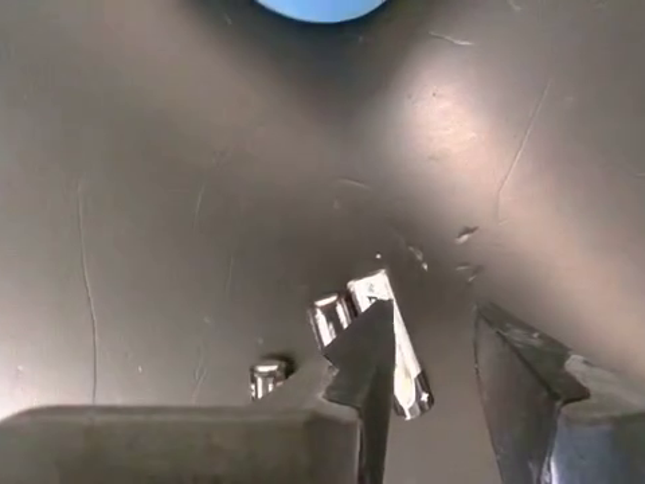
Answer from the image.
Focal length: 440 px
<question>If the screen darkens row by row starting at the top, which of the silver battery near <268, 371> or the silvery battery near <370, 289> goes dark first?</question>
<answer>the silvery battery</answer>
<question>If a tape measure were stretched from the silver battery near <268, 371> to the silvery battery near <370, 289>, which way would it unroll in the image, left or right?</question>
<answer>right</answer>
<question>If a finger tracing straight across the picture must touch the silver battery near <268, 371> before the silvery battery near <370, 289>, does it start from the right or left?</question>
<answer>left</answer>
